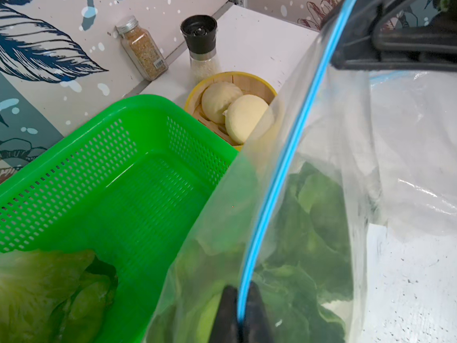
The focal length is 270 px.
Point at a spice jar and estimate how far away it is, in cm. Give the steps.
Position in the image: (138, 42)
Edge pixels: (128, 55), (153, 40)
Size in pixels = sqrt((153 - 128)^2 + (55 - 40)^2) = 29 px
Real size: about 5.7 cm
Depth = focal length * real size / size in pixels = 270 * 5.7 / 29 = 53.1 cm
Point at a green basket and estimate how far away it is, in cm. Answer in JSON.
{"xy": [114, 193], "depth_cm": 42.7}
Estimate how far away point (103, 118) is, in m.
0.39
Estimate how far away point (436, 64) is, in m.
0.09
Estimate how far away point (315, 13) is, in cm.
70.6
